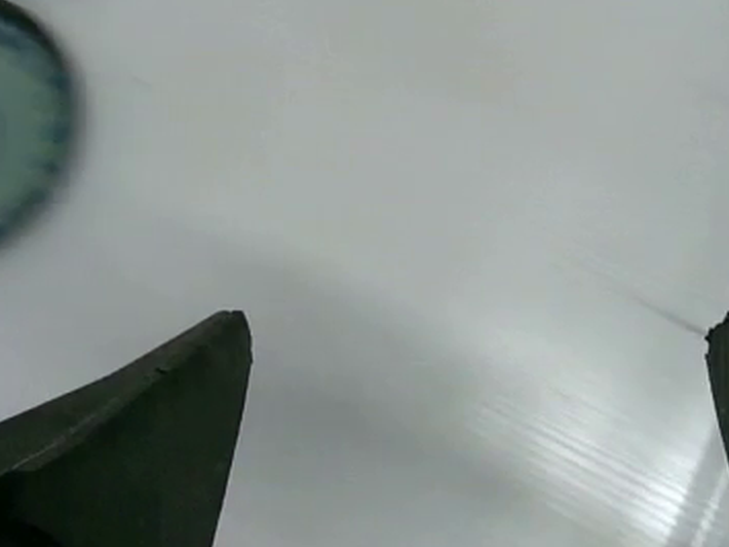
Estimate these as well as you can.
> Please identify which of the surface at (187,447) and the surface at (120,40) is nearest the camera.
The surface at (187,447)
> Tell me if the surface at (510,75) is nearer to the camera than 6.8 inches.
Nope
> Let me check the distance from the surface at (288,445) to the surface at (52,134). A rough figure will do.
8 inches
